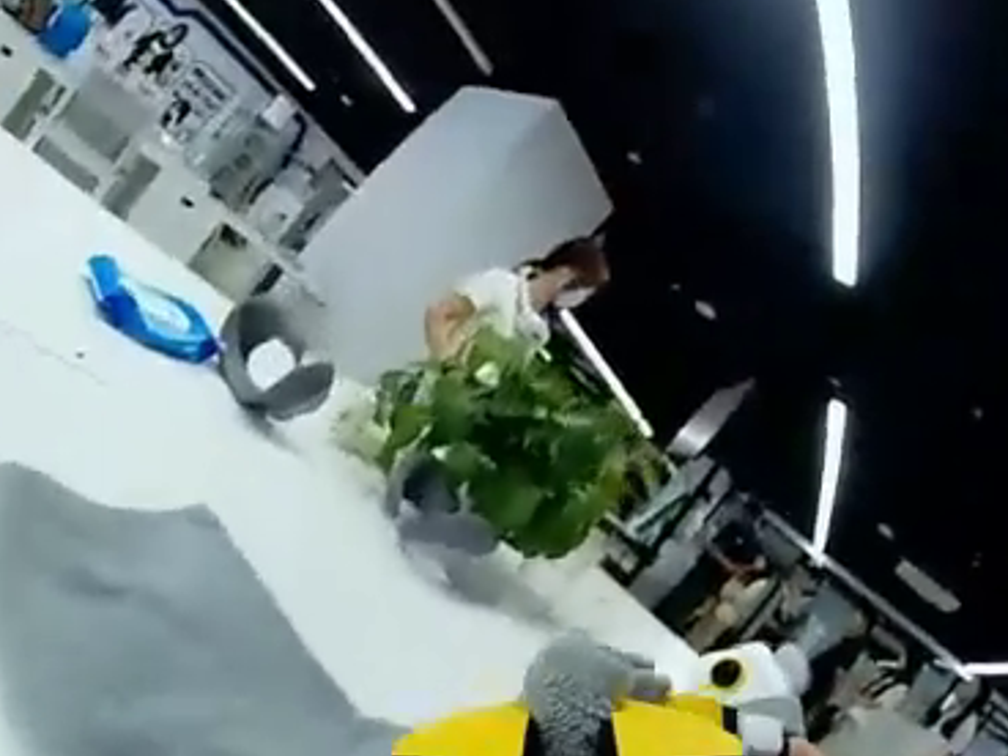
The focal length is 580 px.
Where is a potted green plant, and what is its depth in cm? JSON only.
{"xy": [535, 453], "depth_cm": 71.6}
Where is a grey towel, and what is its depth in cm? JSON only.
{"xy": [193, 735], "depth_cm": 17.4}
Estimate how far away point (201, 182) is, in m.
2.05
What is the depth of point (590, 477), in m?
0.78
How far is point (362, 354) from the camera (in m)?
3.17
